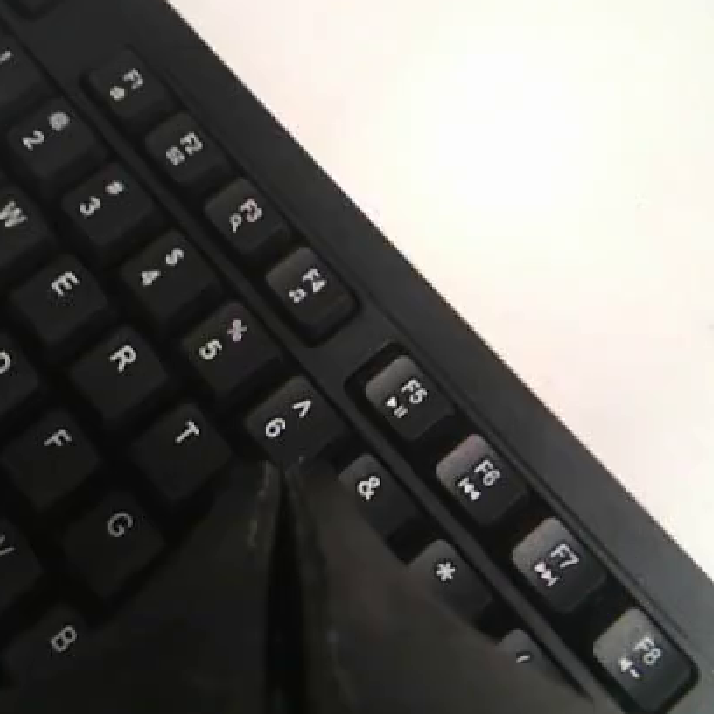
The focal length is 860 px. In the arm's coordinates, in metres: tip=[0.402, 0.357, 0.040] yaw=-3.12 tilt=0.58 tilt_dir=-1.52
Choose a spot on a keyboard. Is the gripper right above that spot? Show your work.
Keyboard: pixel (39, 282)
Going straight down, the gripper lands at: (278, 559)
Error right in the picture ≈ -0.047 m
Error up in the picture ≈ 0.051 m
Picture right, in the arm's axes = (cos(yaw), sin(yaw)) = (cos(-3.12), sin(-3.12)) = (-1.000, -0.022)
Picture up, in the arm's axes = (-sin(yaw), cos(yaw)) = (0.022, -1.000)
Move = error right × picture right + error up × picture up = -0.047 × (-1.000, -0.022) + 0.051 × (0.022, -1.000) = (0.048, -0.050) m
Goal = tip + move = (0.402, 0.357) + (0.048, -0.050) = (0.450, 0.307) m
Distance to move = √(0.048² + (-0.050)²) = 0.069 m
Lined up (within 0.02 m)? 0.069 ≥ 0.02, so no
